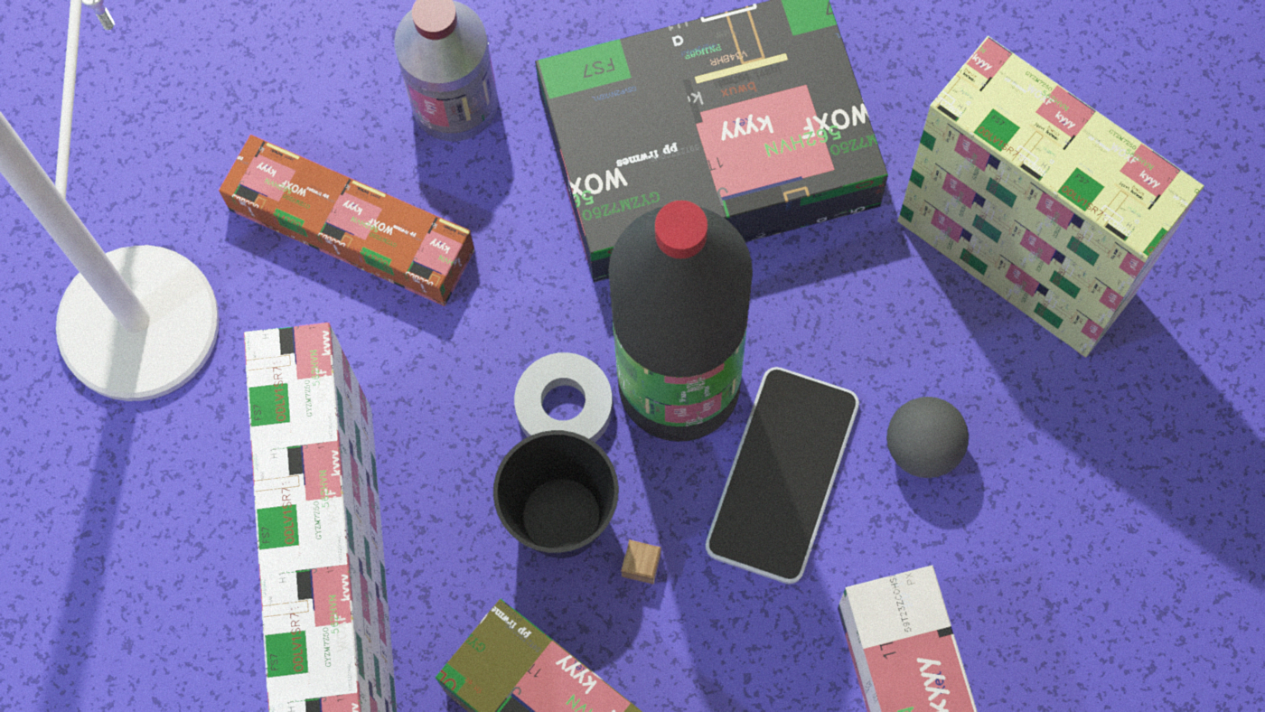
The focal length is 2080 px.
Given the cup located at (556, 492) and the bottle located at (679, 319), the farther one from the lens is the cup.
From the look of it, the spot at pixel (903, 687) is 1.4 m from the camera.
The straight-line distance between the cup located at (556, 492) and the bolt located at (100, 13) is 0.4 m.
